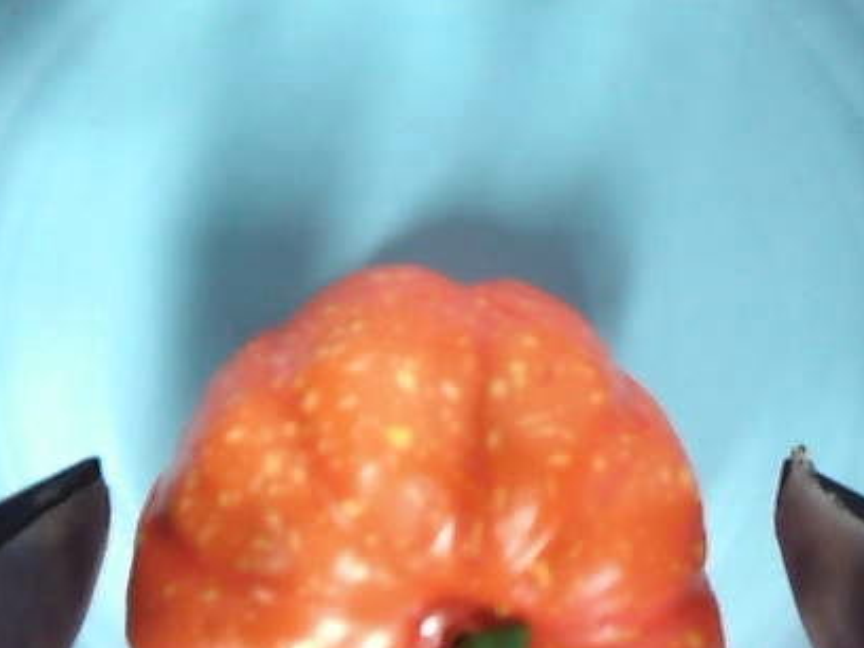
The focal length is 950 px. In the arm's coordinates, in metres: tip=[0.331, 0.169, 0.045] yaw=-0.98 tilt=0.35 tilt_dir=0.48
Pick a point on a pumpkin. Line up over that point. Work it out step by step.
Pumpkin: pixel (430, 517)
Going straight down, the gripper lands at: (446, 484)
Offset right in the image ≈ -0.002 m
Offset up in the image ≈ 0.002 m
Image right, in the arm's axes = (cos(yaw), sin(yaw)) = (cos(-0.98), sin(-0.98)) = (0.557, -0.830)
Image up, in the arm's axes = (-sin(yaw), cos(yaw)) = (0.830, 0.557)
Move = offset right × image right + offset up × image up = -0.002 × (0.557, -0.830) + 0.002 × (0.830, 0.557) = (0.001, 0.003) m
Target = tip + move = (0.331, 0.169) + (0.001, 0.003) = (0.332, 0.172) m
Distance to move = √(0.001² + 0.003²) = 0.003 m
Lined up already (within 0.02 m)? 0.003 < 0.02, so yes
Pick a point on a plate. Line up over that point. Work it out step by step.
Plate: pixel (430, 49)
Going straight down, the gripper lands at: (446, 484)
Offset right in the image ≈ -0.002 m
Offset up in the image ≈ 0.067 m
Image right, in the arm's axes = (cos(yaw), sin(yaw)) = (cos(-0.98), sin(-0.98)) = (0.557, -0.830)
Image up, in the arm's axes = (-sin(yaw), cos(yaw)) = (0.830, 0.557)
Move = offset right × image right + offset up × image up = -0.002 × (0.557, -0.830) + 0.067 × (0.830, 0.557) = (0.054, 0.039) m
Target = tip + move = (0.331, 0.169) + (0.054, 0.039) = (0.385, 0.208) m
Distance to move = √(0.054² + 0.039²) = 0.067 m
Lined up already (within 0.02 m)? 0.067 ≥ 0.02, so no
